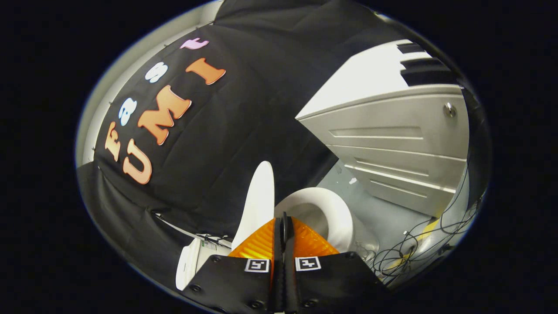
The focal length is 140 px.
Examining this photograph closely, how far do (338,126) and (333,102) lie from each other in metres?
0.074

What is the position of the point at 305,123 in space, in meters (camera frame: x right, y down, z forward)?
(0.064, -0.134, 0.404)

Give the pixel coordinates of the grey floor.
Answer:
(383,213)

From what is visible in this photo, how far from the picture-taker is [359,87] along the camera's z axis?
0.201m

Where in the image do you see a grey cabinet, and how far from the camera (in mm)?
(392, 144), 221 mm

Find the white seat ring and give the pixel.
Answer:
(335,209)

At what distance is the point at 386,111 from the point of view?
165 mm

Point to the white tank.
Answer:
(187, 261)

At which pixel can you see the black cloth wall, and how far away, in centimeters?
[244, 109], 89.0 centimeters

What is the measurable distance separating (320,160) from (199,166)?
3.142 feet

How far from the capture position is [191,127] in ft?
2.644

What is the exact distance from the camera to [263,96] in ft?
2.953

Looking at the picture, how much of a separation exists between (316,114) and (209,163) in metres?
0.859

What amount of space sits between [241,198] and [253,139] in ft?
1.753

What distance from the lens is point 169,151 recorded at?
2.585ft

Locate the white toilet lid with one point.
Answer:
[259,203]

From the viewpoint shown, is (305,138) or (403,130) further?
(305,138)

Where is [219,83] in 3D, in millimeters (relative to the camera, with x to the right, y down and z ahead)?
(-445, -632, 782)

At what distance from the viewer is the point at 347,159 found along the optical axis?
0.461m

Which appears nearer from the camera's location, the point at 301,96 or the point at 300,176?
the point at 301,96

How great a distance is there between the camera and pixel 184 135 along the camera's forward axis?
2.632 feet

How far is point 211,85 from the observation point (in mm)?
766

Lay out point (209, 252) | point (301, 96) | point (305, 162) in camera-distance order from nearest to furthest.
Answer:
point (209, 252)
point (301, 96)
point (305, 162)
